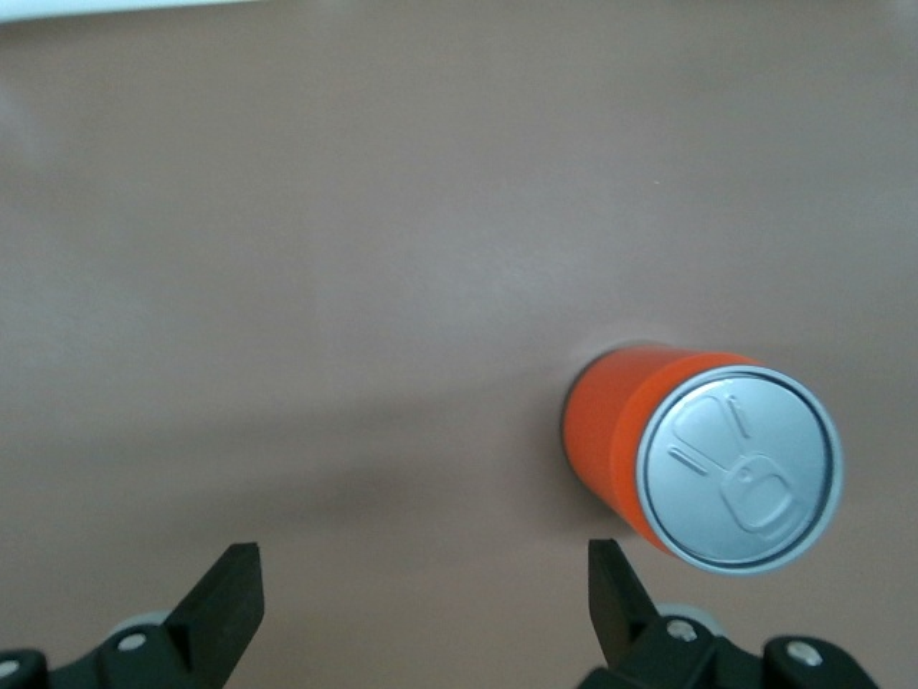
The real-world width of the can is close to 16.4 centimetres.
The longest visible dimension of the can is 25.8 centimetres.
